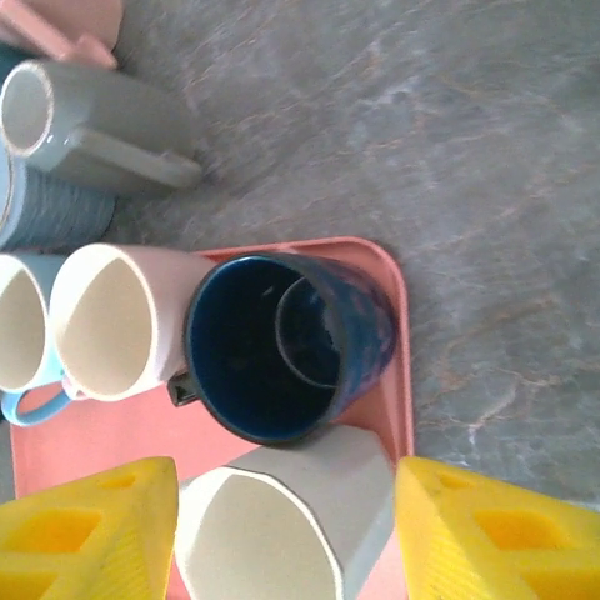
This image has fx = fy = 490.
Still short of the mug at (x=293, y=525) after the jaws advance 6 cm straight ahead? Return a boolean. True
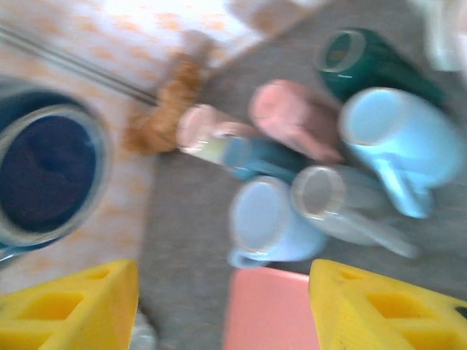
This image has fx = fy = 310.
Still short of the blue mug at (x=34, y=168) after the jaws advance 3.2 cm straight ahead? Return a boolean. True
